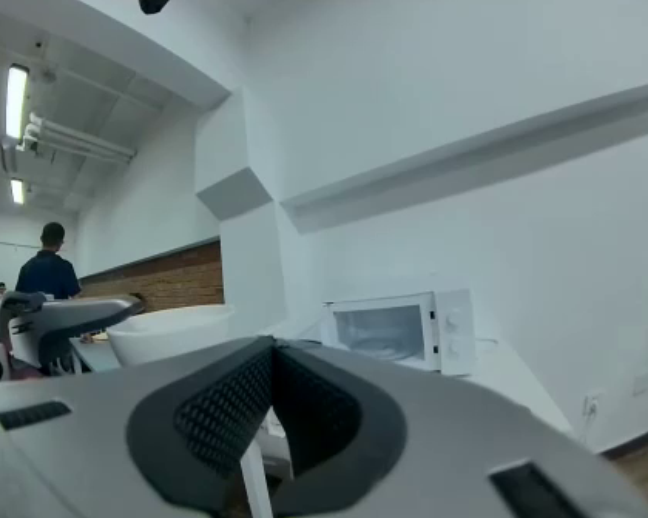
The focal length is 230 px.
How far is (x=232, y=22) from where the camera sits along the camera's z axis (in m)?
1.03

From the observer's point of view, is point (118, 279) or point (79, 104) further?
point (118, 279)

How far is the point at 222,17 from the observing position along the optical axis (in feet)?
3.11

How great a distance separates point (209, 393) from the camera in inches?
2.55

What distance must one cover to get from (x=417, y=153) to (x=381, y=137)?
0.15 metres

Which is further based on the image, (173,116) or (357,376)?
(173,116)

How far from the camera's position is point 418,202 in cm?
92.5

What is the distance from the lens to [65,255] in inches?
109.17

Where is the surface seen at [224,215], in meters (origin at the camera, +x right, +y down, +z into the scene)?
(-0.517, -0.225, 1.124)

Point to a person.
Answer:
(53, 265)

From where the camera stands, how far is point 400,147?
80.0 cm

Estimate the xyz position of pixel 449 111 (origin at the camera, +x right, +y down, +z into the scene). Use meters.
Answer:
(0.477, -0.505, 0.718)

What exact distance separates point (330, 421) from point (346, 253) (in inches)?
38.77

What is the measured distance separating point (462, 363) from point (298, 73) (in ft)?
4.53

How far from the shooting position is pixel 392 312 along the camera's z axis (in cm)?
75.4

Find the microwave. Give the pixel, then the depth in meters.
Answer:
[395, 330], 0.765 meters

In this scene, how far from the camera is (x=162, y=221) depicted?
61.11 inches

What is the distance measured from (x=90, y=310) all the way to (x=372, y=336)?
2.616 ft

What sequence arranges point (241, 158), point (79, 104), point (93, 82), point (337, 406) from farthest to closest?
point (79, 104), point (93, 82), point (241, 158), point (337, 406)
